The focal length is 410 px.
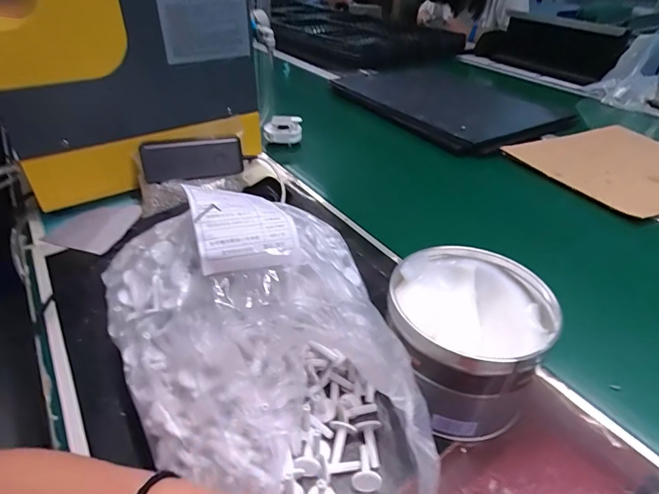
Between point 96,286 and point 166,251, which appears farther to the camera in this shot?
point 96,286

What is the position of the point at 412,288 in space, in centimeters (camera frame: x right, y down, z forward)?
(7.4, 3.7, 36.8)

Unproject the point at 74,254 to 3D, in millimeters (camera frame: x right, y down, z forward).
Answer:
(-320, 10, 516)

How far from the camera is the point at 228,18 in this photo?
1.904 ft

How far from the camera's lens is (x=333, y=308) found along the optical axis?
29.2 cm

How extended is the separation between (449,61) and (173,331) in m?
1.516

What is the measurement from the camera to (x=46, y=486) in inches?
9.85

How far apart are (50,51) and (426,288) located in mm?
701

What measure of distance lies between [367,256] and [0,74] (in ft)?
2.654

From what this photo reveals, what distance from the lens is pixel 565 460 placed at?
0.318 m

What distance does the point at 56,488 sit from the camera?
24.9 cm

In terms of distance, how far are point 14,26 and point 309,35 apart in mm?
982

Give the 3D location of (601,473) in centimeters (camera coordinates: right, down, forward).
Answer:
(20.6, 17.2, 31.1)

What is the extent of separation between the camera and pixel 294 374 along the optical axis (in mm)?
327

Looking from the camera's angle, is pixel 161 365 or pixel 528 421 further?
pixel 528 421

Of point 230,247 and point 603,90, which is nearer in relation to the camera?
point 230,247

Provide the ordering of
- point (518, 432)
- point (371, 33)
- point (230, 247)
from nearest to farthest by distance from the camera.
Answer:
point (230, 247)
point (518, 432)
point (371, 33)

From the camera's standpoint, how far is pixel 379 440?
327 mm

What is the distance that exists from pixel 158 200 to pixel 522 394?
1.535ft

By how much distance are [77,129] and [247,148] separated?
544 mm

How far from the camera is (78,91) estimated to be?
2.631ft

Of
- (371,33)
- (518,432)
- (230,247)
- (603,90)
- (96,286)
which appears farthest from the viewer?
(371,33)

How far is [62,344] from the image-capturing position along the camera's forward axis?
407mm
